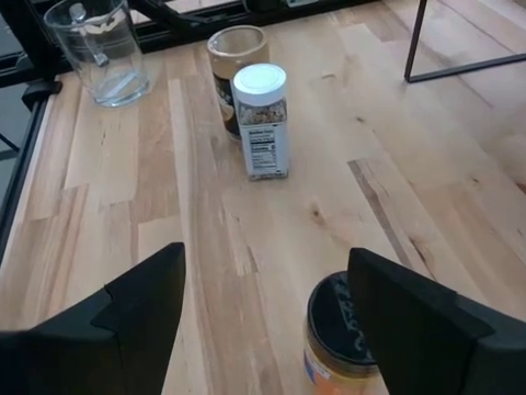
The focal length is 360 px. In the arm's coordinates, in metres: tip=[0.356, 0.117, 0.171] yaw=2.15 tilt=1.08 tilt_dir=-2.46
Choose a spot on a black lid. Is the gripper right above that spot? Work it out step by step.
Black lid: at (333, 324)
Where the gripper would land: (300, 394)
Error right in the image ≈ 0.021 m
Error up in the image ≈ 0.005 m
Image right, in the arm's axes = (cos(yaw), sin(yaw)) = (cos(2.15), sin(2.15)) = (-0.547, 0.837)
Image up, in the arm's axes = (-sin(yaw), cos(yaw)) = (-0.837, -0.547)
Move = error right · image right + error up · image up = 0.021 · (-0.547, 0.837) + 0.005 · (-0.837, -0.547) = (-0.016, 0.015) m
Target = tip + move = (0.356, 0.117) + (-0.016, 0.015) = (0.340, 0.132) m
Length of the move = √((-0.016)² + 0.015²) = 0.022 m
Lined up (within 0.02 m)? 0.022 ≥ 0.02, so no
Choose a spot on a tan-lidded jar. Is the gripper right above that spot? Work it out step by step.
Tan-lidded jar: at (238, 45)
Where the gripper would land: (300, 394)
Error right in the image ≈ -0.023 m
Error up in the image ≈ 0.285 m
Image right, in the arm's axes = (cos(yaw), sin(yaw)) = (cos(2.15), sin(2.15)) = (-0.547, 0.837)
Image up, in the arm's axes = (-sin(yaw), cos(yaw)) = (-0.837, -0.547)
Move = error right · image right + error up · image up = -0.023 · (-0.547, 0.837) + 0.285 · (-0.837, -0.547) = (-0.226, -0.175) m
Target = tip + move = (0.356, 0.117) + (-0.226, -0.175) = (0.130, -0.058) m
Length of the move = √((-0.226)² + (-0.175)²) = 0.286 m
Lined up (within 0.02 m)? 0.286 ≥ 0.02, so no
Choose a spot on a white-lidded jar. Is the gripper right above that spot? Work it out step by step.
White-lidded jar: at (260, 78)
Where the gripper would land: (300, 394)
Error right in the image ≈ -0.004 m
Error up in the image ≈ 0.213 m
Image right, in the arm's axes = (cos(yaw), sin(yaw)) = (cos(2.15), sin(2.15)) = (-0.547, 0.837)
Image up, in the arm's axes = (-sin(yaw), cos(yaw)) = (-0.837, -0.547)
Move = error right · image right + error up · image up = -0.004 · (-0.547, 0.837) + 0.213 · (-0.837, -0.547) = (-0.176, -0.120) m
Target = tip + move = (0.356, 0.117) + (-0.176, -0.120) = (0.180, -0.003) m
Length of the move = √((-0.176)² + (-0.120)²) = 0.213 m
Lined up (within 0.02 m)? 0.213 ≥ 0.02, so no
